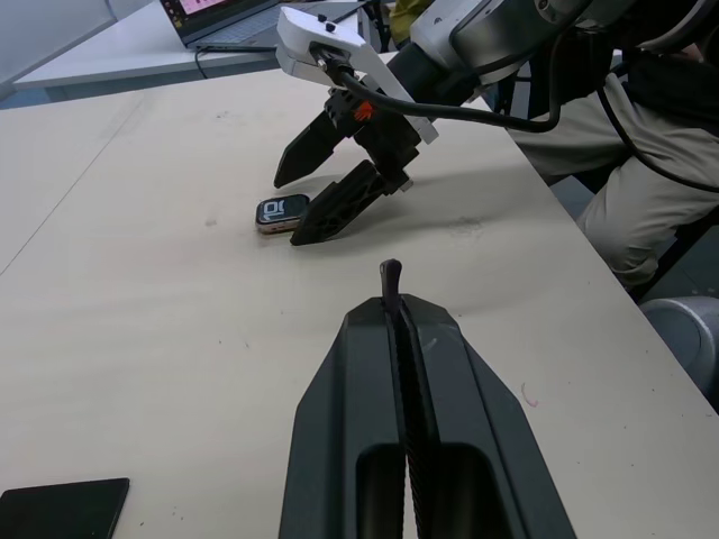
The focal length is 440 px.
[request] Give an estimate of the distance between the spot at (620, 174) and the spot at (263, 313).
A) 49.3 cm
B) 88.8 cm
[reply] B
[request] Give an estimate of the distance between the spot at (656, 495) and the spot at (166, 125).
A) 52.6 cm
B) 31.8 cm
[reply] A
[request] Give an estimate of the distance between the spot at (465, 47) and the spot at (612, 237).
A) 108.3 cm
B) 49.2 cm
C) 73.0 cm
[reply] C
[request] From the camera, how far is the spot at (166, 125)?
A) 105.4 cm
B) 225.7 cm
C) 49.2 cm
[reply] C
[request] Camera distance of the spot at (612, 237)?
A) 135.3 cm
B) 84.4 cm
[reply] B
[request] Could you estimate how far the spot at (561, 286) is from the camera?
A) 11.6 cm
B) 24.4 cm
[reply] B
